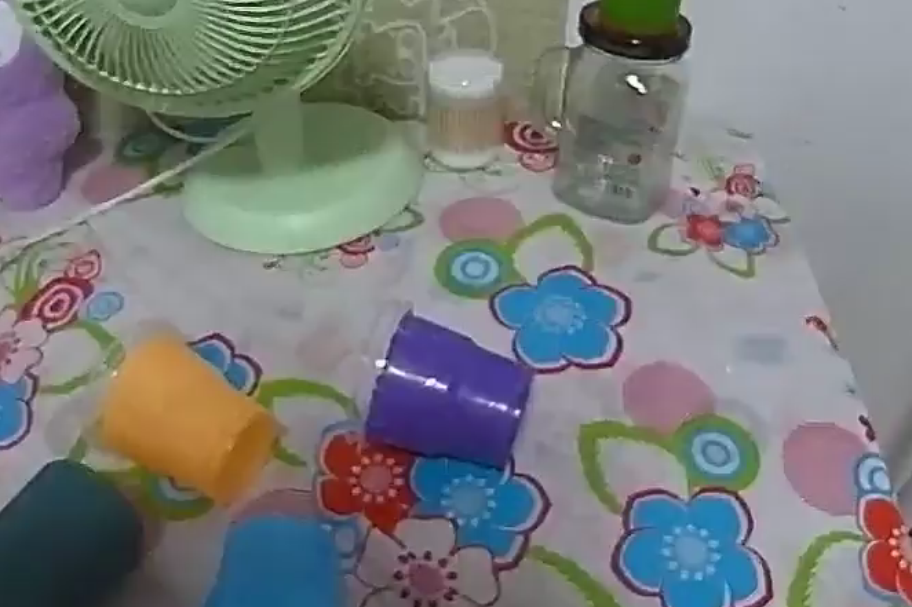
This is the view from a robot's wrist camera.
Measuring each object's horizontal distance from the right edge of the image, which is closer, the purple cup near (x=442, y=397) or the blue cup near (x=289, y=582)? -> The purple cup.
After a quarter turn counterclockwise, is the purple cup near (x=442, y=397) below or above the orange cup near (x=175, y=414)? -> Above.
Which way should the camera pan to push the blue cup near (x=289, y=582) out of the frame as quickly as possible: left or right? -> Right.
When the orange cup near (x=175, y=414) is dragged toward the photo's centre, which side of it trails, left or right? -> Left.
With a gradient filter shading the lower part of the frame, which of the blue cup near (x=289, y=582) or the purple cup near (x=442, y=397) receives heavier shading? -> The blue cup.
